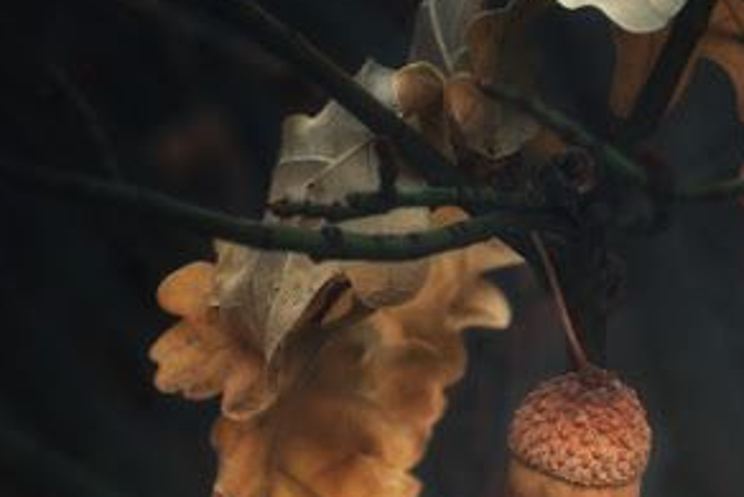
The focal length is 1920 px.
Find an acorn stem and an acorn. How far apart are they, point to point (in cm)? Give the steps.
Acorn stem: pixel (561, 307), depth ≈ 22.6 cm
Acorn: pixel (574, 480), depth ≈ 22.8 cm
Difference in the image plane ≈ 2.0 cm
Depth difference = 22.8 - 22.6 = 0.2 cm
Total distance = sqrt(difference in the image plane^2 + depth difference^2) = sqrt(2.0^2 + 0.2^2) = 2.0 cm
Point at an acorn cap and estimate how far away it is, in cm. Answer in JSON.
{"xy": [584, 429], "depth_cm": 23.0}
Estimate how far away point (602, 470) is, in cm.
23.0
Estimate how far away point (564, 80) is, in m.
0.360
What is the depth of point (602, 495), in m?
0.229
